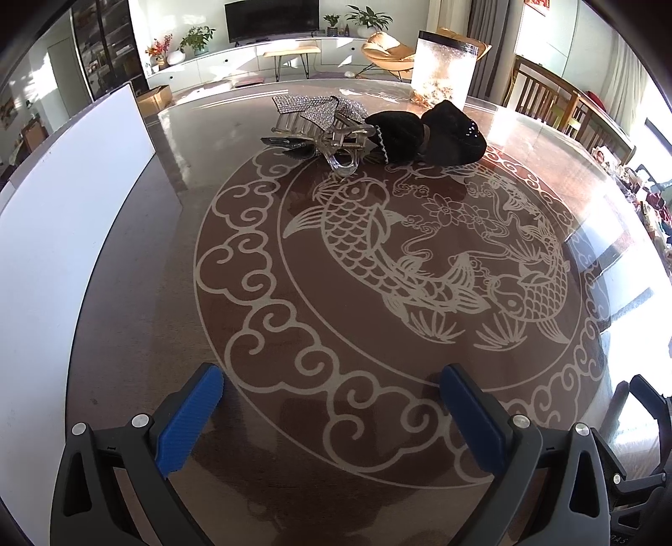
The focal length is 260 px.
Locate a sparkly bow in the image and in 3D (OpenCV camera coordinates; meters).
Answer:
(319, 109), at (-0.007, -0.127, 0.149)

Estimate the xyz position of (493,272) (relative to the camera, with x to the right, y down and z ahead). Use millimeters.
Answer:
(107, -12, 144)

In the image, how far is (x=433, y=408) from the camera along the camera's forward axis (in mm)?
106

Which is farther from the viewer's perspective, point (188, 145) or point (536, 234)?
point (188, 145)

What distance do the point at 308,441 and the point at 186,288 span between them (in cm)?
10.8

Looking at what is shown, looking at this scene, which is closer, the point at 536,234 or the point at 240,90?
the point at 536,234

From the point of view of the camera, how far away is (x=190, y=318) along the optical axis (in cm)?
12.7

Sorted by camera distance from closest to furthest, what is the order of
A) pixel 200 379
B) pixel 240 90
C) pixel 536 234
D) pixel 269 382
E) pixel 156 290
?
pixel 200 379 → pixel 269 382 → pixel 156 290 → pixel 536 234 → pixel 240 90

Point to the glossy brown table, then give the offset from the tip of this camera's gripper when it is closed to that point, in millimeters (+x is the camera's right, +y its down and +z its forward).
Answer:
[139, 294], offset (-122, -33, 3)

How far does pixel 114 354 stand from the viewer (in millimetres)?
114

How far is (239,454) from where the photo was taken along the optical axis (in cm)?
9.5

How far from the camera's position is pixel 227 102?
0.941 ft

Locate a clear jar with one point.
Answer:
[443,72]

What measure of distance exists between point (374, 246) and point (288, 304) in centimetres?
6.1

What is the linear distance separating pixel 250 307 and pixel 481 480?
5.98 inches

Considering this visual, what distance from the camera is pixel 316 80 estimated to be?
32.8 centimetres

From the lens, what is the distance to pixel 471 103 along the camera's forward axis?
0.32 metres

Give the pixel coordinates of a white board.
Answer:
(59,235)

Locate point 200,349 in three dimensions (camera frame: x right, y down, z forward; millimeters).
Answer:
(-66, 30, 119)

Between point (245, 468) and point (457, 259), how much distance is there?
0.16 metres

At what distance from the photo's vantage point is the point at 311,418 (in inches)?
4.14
